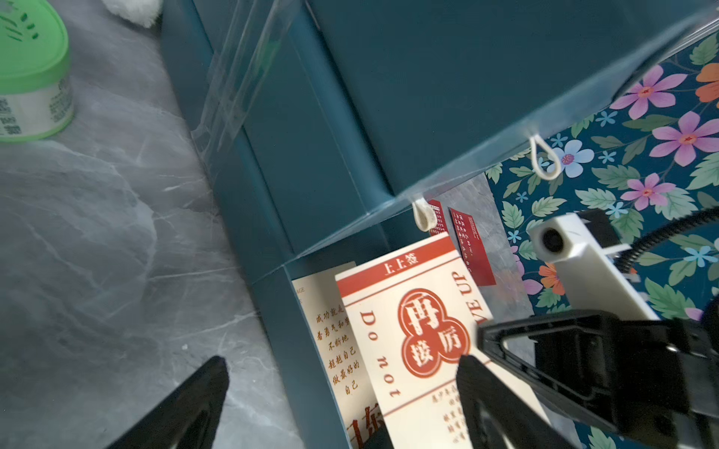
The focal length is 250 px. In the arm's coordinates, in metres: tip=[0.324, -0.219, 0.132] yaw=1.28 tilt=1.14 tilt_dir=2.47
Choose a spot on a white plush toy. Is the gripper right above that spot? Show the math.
White plush toy: pixel (143, 16)
Going straight down, the gripper lands at: (240, 376)
Error right in the picture ~ -0.130 m
Error up in the picture ~ 0.212 m
Picture right, in the arm's axes = (cos(yaw), sin(yaw)) = (cos(1.28), sin(1.28)) = (0.287, 0.958)
Picture up, in the arm's axes = (-sin(yaw), cos(yaw)) = (-0.958, 0.287)
Move = error right * picture right + error up * picture up = -0.130 * (0.287, 0.958) + 0.212 * (-0.958, 0.287) = (-0.240, -0.064) m
Target = tip + move = (0.324, -0.219) + (-0.240, -0.064) = (0.084, -0.283) m
Length of the move = sqrt((-0.240)**2 + (-0.064)**2) = 0.248 m
Lined up (within 0.02 m)? 0.248 >= 0.02, so no
